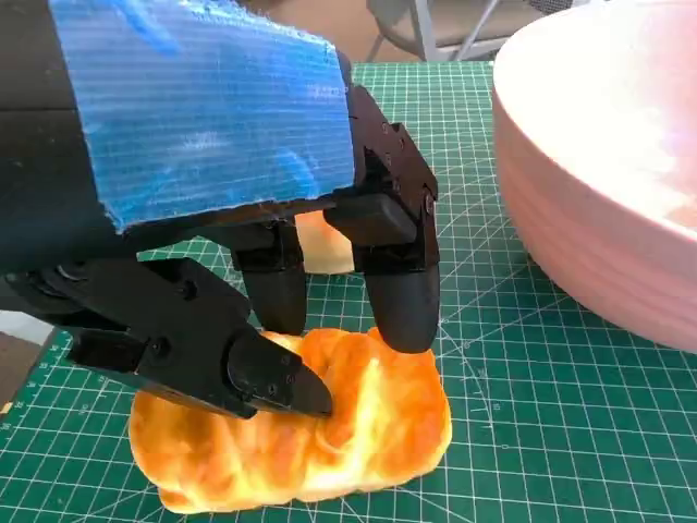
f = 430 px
Q1. the depth at the bread at (295, 441) in centimeters? Number only.
A1. 13.1

Q2. Let me know the depth of pixel (681, 172). (in centimeters) Number only.
A2. 23.8

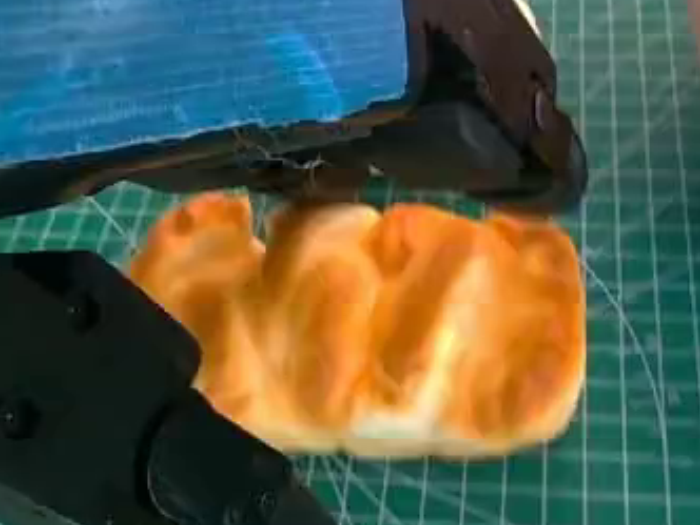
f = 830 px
Q3. the depth at pixel (454, 464) in centimeters? Number only.
A3. 20.6

Q4. Let me know the depth of the ridged golden bread at (376, 321). (in centimeters) Number only.
A4. 18.5

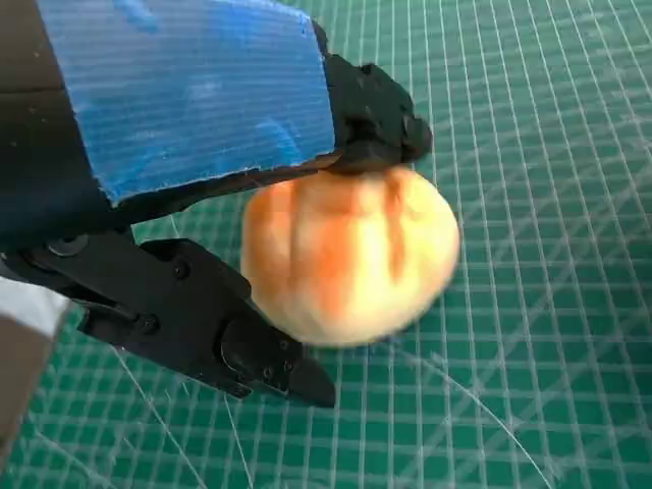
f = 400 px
Q5. the depth at the bun at (348, 256) in centimeters? Number only.
A5. 12.4

Q6. Let me know the depth of pixel (45, 462). (in centimeters) Number only.
A6. 16.0

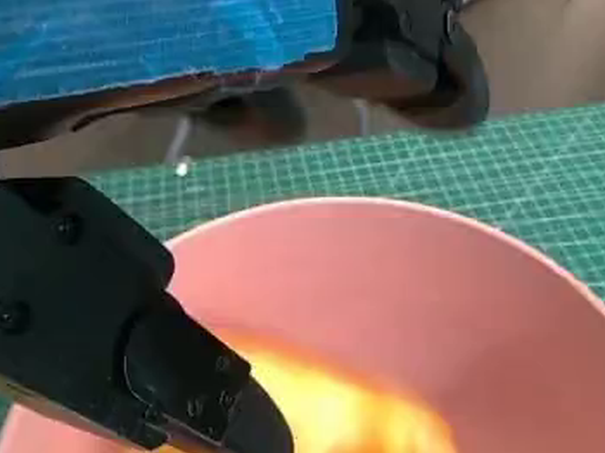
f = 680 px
Q7. the depth at the bowl at (564, 372) in centimeters? Number only.
A7. 24.1

Q8. Let me know the depth of pixel (524, 312). (in centimeters) Number only.
A8. 25.2

